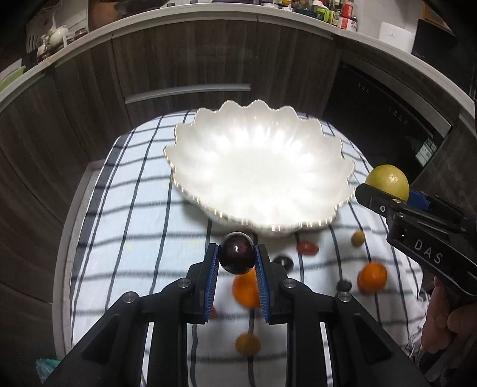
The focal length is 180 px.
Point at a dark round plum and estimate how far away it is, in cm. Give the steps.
Location: (235, 247)
Endpoints: (233, 232), (238, 274)
Apparent span = √((238 - 233)² + (274 - 232)²) = 42 px
Real span ≈ 2.8 cm
Distance = focal length · real span / apparent span = 180 · 2.8 / 42 = 12.0 cm
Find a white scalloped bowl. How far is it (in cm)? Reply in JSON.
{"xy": [261, 168], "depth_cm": 30.1}
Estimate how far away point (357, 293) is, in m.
0.19
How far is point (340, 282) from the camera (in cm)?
19.0
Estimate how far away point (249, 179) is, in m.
0.28
